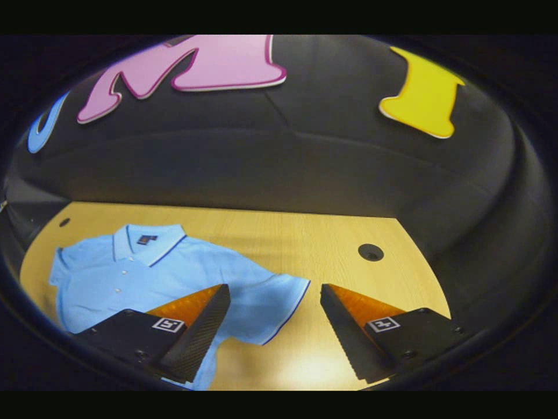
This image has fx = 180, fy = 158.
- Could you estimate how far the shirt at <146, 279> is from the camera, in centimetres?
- Roughly 19.2 centimetres.
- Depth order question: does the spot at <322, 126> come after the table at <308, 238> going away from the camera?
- No
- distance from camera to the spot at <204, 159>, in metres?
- It's 0.289 metres away.
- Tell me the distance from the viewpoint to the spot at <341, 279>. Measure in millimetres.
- Close to 247 millimetres.
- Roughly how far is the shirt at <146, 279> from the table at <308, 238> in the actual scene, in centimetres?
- My estimate is 30.7 centimetres.
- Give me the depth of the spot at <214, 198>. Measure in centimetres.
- 37.0 centimetres or so.
